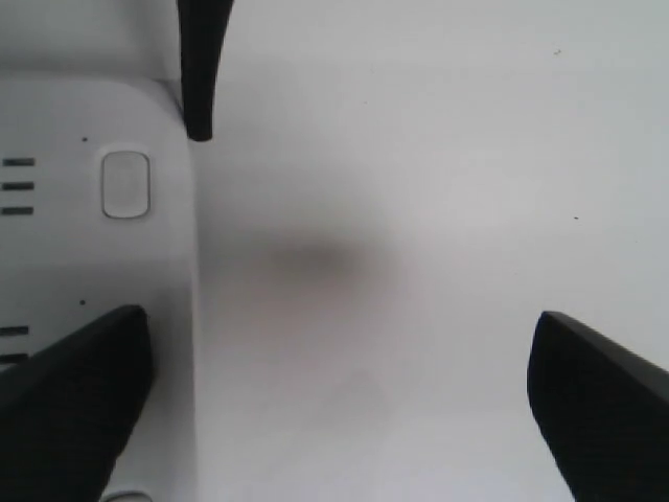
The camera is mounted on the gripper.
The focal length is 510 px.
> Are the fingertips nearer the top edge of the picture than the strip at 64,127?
no
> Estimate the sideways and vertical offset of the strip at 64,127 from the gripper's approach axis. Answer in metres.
0.070 left, 0.052 up
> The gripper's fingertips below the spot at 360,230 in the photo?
yes
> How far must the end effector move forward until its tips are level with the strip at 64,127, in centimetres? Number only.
3.3
